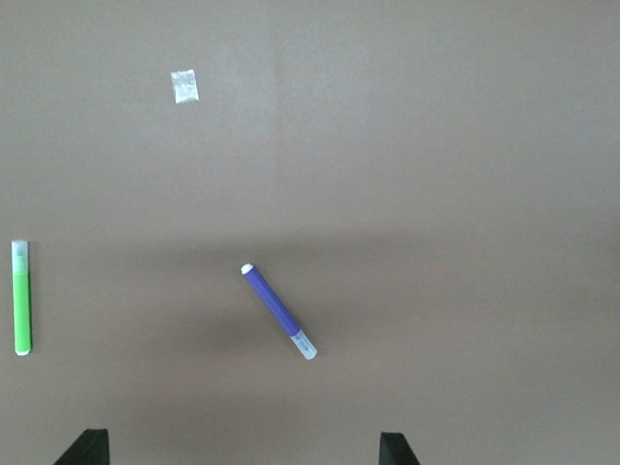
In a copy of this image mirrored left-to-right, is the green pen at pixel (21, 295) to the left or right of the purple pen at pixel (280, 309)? Right.
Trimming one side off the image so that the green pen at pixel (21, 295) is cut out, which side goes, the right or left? Left.
